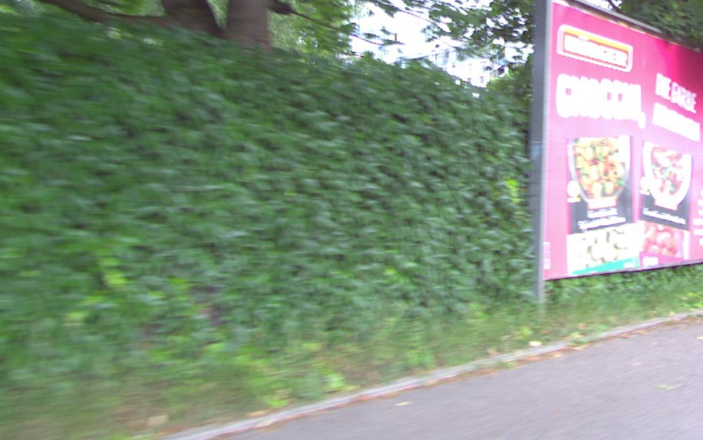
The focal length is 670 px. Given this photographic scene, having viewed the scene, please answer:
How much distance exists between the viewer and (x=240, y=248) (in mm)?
4498

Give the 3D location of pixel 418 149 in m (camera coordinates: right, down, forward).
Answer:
(0.55, -0.56, 5.44)

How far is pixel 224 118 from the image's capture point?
4445mm

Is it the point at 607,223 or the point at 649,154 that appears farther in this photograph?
the point at 649,154

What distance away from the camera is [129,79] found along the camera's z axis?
4095mm

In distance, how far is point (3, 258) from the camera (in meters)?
3.68

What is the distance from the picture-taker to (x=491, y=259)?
19.3ft

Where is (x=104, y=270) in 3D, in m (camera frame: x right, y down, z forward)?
(-1.35, 0.26, 3.92)

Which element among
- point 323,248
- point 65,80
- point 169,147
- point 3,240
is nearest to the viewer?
point 3,240

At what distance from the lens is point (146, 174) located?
410 centimetres

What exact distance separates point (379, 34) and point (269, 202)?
2.57m

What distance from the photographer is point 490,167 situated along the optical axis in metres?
5.96

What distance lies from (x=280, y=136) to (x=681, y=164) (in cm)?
535

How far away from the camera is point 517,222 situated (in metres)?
6.06

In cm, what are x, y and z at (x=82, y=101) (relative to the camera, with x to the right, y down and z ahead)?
(-151, -65, 396)

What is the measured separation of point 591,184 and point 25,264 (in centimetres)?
501

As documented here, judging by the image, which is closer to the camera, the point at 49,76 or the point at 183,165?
the point at 49,76

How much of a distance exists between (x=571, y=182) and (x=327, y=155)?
2.72 meters

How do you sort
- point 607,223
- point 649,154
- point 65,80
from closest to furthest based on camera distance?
point 65,80 < point 607,223 < point 649,154

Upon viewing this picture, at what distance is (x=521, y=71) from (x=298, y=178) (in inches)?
128

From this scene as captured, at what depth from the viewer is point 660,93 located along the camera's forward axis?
7.31 metres

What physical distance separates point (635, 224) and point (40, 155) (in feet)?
18.8

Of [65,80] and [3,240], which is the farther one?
[65,80]
